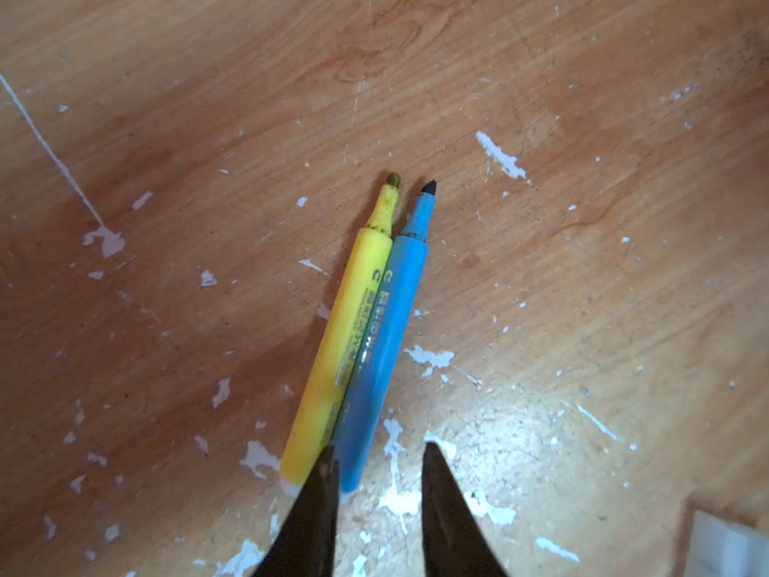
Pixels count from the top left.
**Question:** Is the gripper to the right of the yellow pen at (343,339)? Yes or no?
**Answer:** yes

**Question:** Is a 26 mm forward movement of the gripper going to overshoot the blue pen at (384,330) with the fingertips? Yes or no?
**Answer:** no

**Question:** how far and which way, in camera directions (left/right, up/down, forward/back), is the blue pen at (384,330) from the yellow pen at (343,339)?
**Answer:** 16 mm to the right, 3 mm up, 0 mm forward

